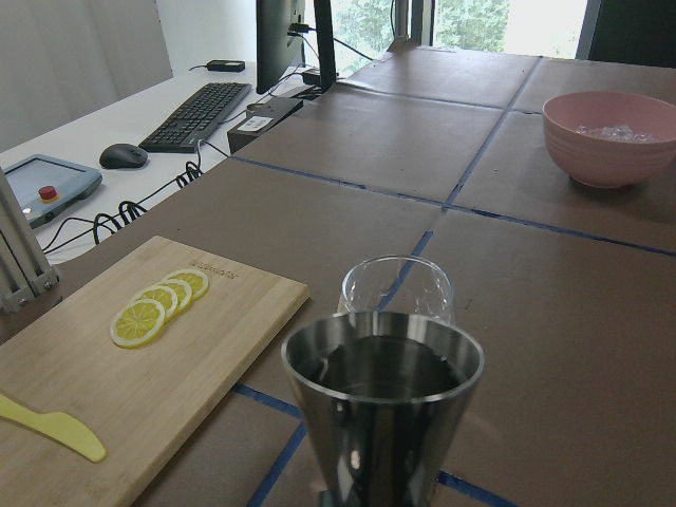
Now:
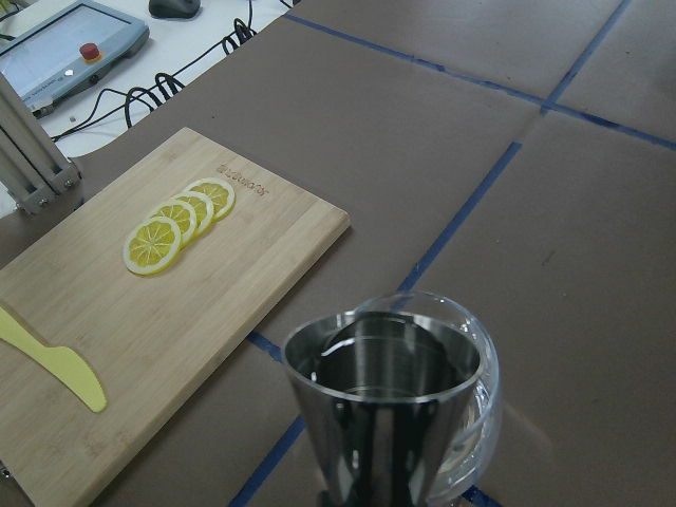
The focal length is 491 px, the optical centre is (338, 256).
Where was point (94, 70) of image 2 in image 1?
[51, 208]
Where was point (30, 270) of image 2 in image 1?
[15, 355]
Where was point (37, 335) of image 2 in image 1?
[28, 406]
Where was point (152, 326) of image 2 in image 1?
[144, 386]
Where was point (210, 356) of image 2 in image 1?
[202, 402]
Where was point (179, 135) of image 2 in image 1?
[151, 242]
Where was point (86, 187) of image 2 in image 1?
[63, 288]
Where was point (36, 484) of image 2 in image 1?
out of view
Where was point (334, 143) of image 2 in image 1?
[286, 240]
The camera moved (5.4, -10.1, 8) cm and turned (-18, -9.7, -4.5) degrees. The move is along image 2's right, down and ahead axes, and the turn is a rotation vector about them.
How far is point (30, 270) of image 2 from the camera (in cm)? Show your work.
Match in image 1: (15, 355)
Lens distortion: small
Without the rotation = (15, 355) rotated by (18, 9.7, 4.5) degrees = (124, 177)
Disparity in x = 124 − 30 = 94 px
Pixels from centre = 124 − 338 = -214 px
Depth = (focal length × move right − pixels from centre × move ahead) / disparity = (491 × 5.4 − (-214) × 8) / 94 = (2651.4 − (-1712)) / 94 = 4363.4 / 94 = 46.4 cm
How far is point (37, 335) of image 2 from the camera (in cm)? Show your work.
Match in image 1: (28, 406)
Lens distortion: small
Without the rotation = (28, 406) rotated by (18, 9.7, 4.5) degrees = (139, 223)
Disparity in y = 223 − 335 = -112 px
Pixels from centre = 223 − 256 = -33 px
Depth = (focal length × move down − pixels from centre × move ahead) / disparity = (491 × (-10.1) − (-33) × 8) / (-112) = (-4959.1 − (-264)) / (-112) = -4695.1 / (-112) = 41.9 cm
